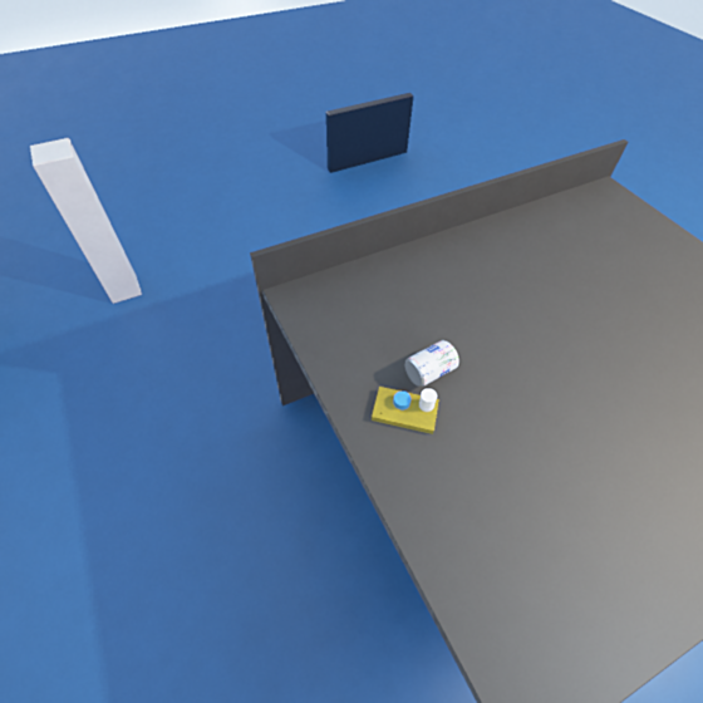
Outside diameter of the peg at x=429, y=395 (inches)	1.3
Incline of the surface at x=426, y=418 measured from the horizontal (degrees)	0
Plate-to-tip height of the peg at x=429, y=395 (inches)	1.7
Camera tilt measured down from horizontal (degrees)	53
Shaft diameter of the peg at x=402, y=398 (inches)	1.5
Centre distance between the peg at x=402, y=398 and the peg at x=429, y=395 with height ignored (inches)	2.2
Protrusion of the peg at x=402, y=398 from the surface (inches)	0.7
